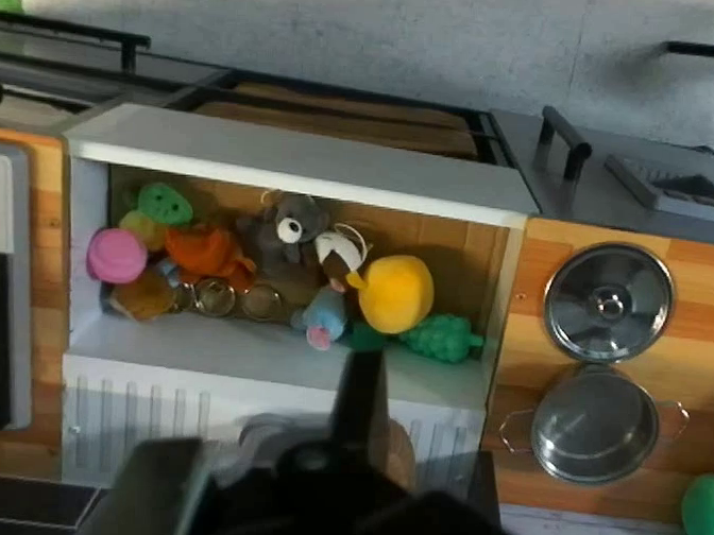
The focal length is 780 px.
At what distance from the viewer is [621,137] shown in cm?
106.6

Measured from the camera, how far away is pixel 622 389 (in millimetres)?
584

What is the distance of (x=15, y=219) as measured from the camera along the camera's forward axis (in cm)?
60.6

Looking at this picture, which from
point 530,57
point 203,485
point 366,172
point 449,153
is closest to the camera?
point 203,485

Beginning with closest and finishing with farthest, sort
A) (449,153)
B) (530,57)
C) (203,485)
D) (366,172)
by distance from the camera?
1. (203,485)
2. (366,172)
3. (449,153)
4. (530,57)

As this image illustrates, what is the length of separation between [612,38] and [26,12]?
83.4 cm

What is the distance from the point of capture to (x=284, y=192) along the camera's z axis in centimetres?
67.1

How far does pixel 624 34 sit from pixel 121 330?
0.800 m

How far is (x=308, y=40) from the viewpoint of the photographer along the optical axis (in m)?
1.161

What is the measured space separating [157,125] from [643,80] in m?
0.720

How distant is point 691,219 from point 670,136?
1.741 feet

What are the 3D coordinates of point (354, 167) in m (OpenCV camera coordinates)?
(-0.001, -0.085, 0.672)

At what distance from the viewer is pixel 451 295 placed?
2.245 feet

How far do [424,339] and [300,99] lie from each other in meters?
0.512

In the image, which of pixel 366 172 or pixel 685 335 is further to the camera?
pixel 366 172

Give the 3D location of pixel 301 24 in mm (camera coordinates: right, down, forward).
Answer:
(-76, -347, 1155)

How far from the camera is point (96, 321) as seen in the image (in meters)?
0.688

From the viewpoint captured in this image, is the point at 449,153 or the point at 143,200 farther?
the point at 449,153

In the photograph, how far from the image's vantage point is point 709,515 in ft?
1.872

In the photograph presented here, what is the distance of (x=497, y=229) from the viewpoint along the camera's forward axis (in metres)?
0.654

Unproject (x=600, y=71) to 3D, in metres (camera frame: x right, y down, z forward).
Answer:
(0.355, -0.287, 1.110)

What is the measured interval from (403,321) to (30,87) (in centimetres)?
43.7

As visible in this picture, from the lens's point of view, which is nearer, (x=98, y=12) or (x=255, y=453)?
(x=255, y=453)
